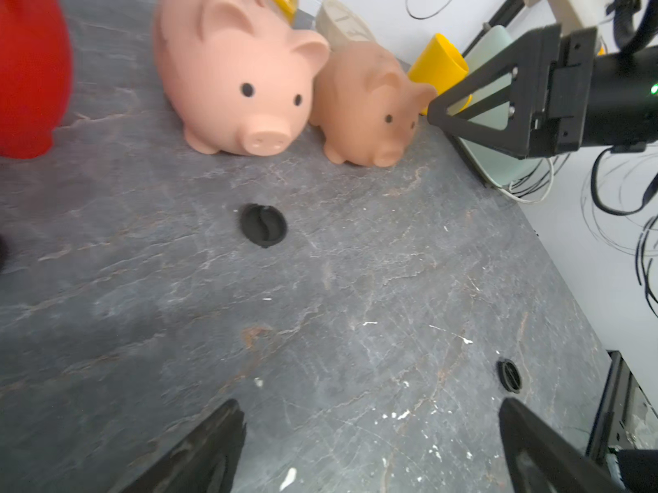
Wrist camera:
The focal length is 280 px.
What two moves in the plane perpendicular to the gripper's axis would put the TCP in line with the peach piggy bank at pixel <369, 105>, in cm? 0.1 cm to the left and 8.4 cm up
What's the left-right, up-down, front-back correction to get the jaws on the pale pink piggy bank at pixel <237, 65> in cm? 8.1 cm to the left, 10.6 cm up and 13.5 cm forward
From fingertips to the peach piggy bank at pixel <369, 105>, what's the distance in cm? About 23.9 cm
